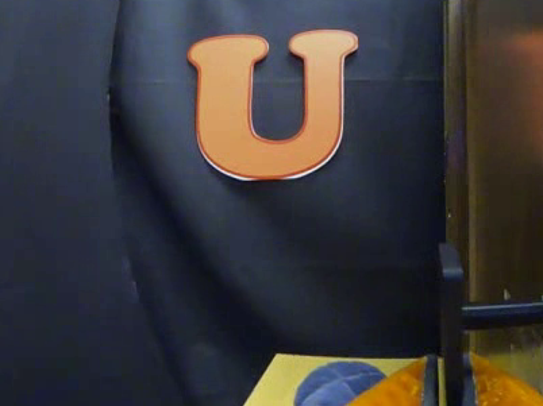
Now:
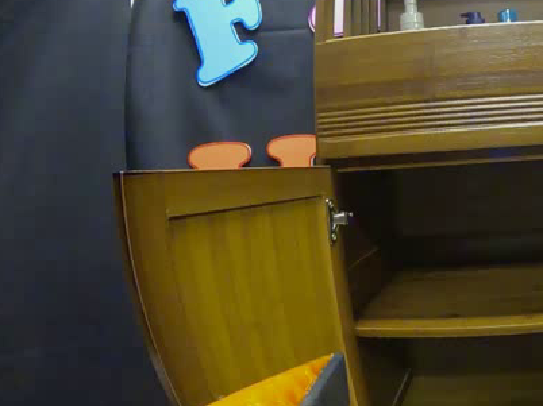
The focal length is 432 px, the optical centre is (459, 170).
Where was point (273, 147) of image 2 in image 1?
[296, 43]
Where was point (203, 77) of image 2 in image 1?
out of view
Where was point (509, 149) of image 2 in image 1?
out of view
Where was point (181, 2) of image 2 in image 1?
out of view
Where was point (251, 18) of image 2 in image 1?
out of view
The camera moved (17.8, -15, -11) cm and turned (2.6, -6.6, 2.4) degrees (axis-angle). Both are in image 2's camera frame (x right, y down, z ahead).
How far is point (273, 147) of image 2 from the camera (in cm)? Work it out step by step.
Same point in image 1: (296, 43)
Lens distortion: too large to triangulate
Estimated depth ≈ 83.7 cm
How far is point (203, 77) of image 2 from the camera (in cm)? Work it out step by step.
Same point in image 1: out of view, so can't triangulate
Estimated depth ≈ 81.3 cm
